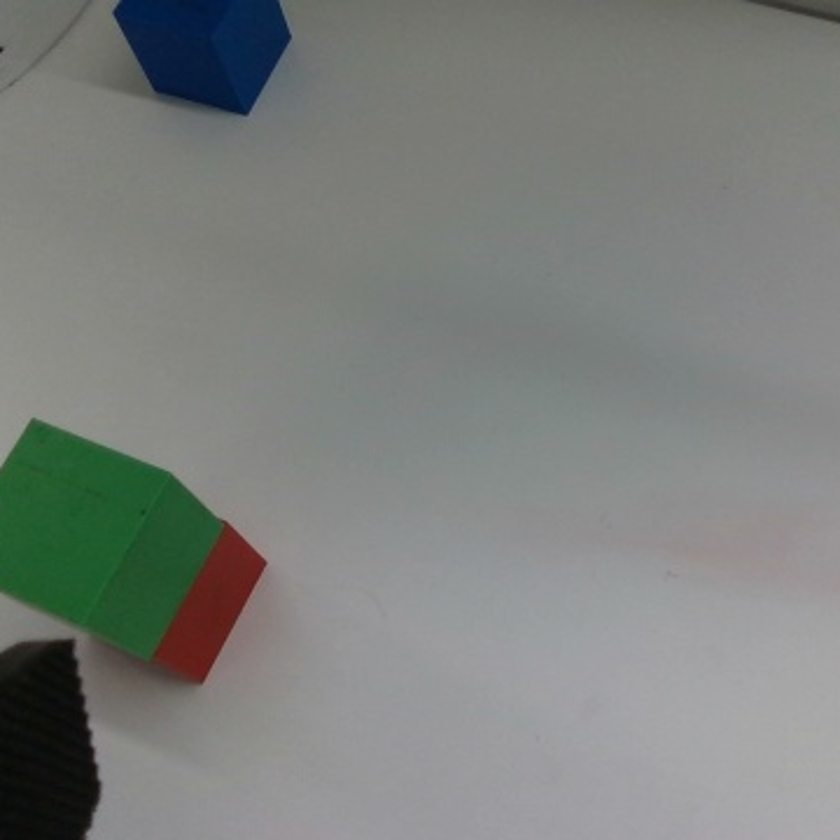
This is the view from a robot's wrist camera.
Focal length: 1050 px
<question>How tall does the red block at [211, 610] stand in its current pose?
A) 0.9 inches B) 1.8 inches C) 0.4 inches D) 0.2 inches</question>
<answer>B</answer>
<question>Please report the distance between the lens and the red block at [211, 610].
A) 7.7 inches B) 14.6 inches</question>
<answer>B</answer>
